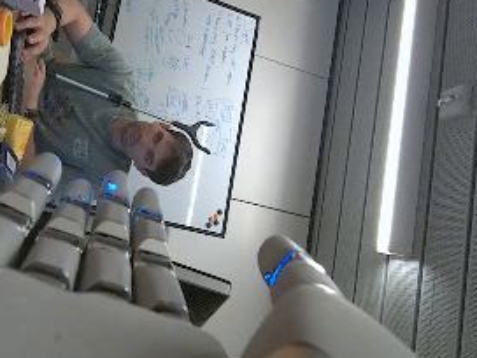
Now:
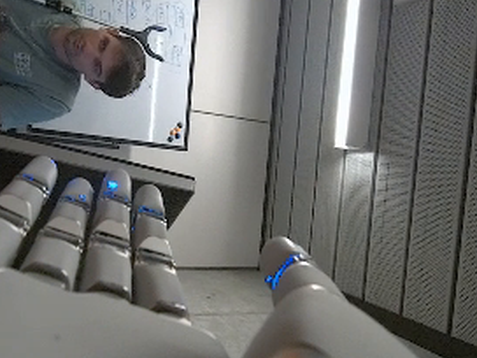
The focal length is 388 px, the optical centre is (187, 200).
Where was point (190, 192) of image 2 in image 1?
[225, 295]
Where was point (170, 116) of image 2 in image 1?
[211, 203]
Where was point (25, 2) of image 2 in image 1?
[91, 95]
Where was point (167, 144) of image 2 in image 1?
[205, 230]
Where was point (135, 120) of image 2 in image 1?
[177, 204]
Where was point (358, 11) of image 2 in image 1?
[402, 121]
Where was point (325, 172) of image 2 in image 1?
[366, 272]
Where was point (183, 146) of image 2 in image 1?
[220, 233]
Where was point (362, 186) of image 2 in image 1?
[405, 296]
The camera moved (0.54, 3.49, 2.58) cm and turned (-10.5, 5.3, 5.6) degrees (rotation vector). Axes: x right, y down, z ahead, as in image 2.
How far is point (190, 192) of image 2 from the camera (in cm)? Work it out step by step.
Match in image 1: (225, 295)
Lens distortion: small, but non-square pixels can throw off triangulation
Depth by eye ~ 65.3 cm
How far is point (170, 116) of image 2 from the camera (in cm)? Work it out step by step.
Match in image 1: (211, 203)
Lens distortion: small, but non-square pixels can throw off triangulation
Depth by eye ~ 205.0 cm
